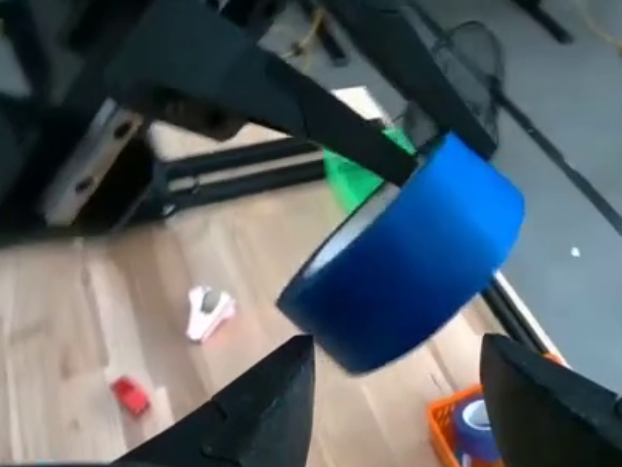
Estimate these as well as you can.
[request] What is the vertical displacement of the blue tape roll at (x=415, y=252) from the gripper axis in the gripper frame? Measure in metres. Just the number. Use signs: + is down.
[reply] -0.025
